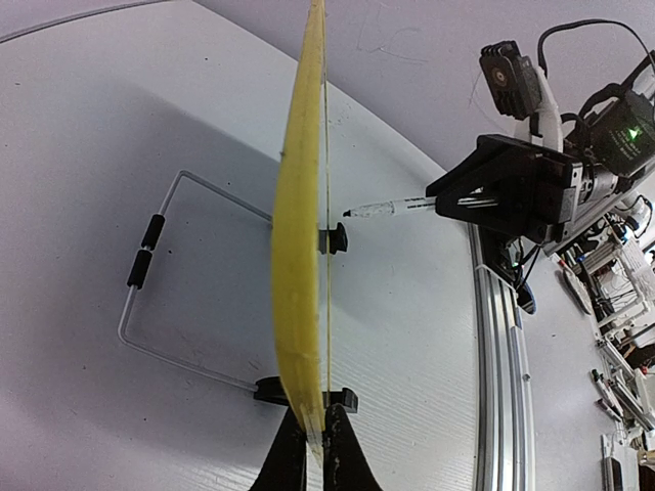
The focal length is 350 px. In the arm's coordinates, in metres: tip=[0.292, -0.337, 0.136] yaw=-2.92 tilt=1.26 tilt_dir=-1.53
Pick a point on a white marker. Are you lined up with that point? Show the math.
White marker: pixel (410, 205)
Spot straight below the gripper: (210, 457)
Gap right in the image ≈ 0.071 m
Gap up in the image ≈ 0.141 m
Image right, in the arm's axes = (cos(yaw), sin(yaw)) = (cos(-2.92), sin(-2.92)) = (-0.976, -0.220)
Image up, in the arm's axes = (-sin(yaw), cos(yaw)) = (0.220, -0.976)
Move = gap right × image right + gap up × image up = 0.071 × (-0.976, -0.220) + 0.141 × (0.220, -0.976) = (-0.038, -0.153) m
New position = tip + move = (0.292, -0.337) + (-0.038, -0.153) = (0.254, -0.490) m
Distance to move = √((-0.038)² + (-0.153)²) = 0.158 m
Lined up (within 0.02 m)? 0.158 ≥ 0.02, so no
